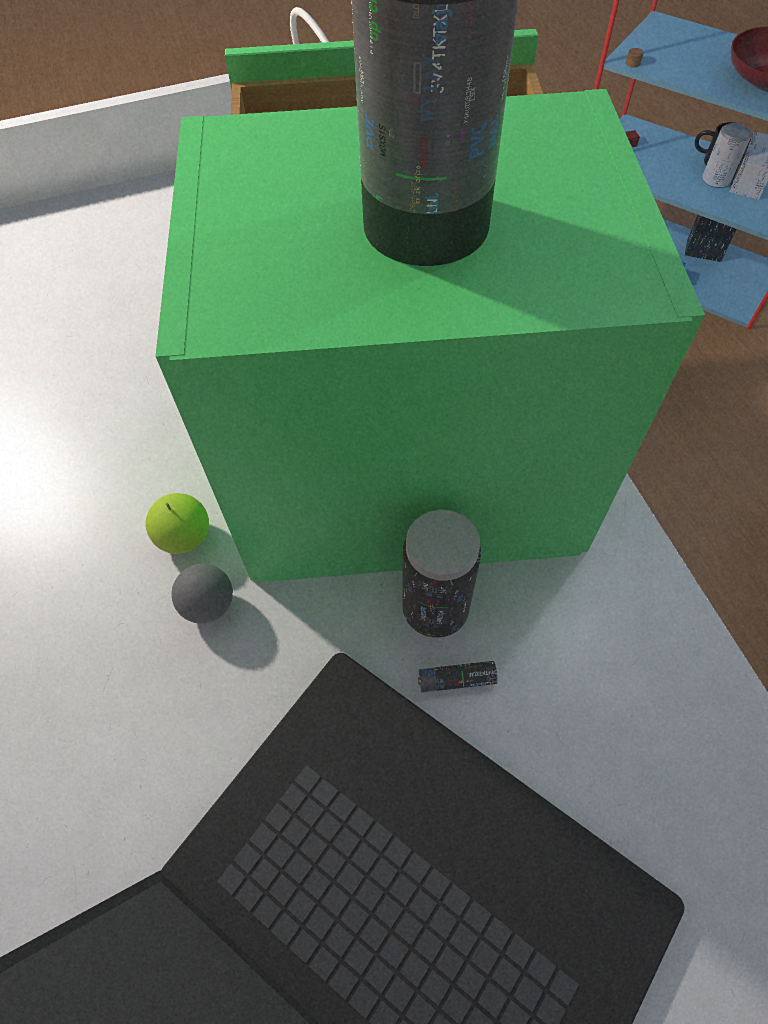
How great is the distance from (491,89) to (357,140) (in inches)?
7.37

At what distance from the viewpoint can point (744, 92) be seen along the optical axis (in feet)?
4.767

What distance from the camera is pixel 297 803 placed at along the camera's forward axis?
592mm

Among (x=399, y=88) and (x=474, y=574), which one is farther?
(x=474, y=574)

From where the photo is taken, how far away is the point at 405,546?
590 mm

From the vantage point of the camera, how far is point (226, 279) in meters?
0.470

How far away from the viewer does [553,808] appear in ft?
1.927

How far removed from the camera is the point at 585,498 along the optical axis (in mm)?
621

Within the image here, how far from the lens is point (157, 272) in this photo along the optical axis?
946 millimetres

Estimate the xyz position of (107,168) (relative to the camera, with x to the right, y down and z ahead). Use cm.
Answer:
(-40.0, -49.7, 102.5)

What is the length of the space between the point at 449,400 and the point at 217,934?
1.437 feet

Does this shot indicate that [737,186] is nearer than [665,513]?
No

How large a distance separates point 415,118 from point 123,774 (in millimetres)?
558

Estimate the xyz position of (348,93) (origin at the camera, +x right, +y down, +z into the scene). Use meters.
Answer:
(-0.034, -0.402, 0.681)

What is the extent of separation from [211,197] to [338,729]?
442mm

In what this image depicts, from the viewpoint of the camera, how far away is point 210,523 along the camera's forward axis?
29.41 inches

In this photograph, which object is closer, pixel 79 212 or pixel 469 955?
pixel 469 955
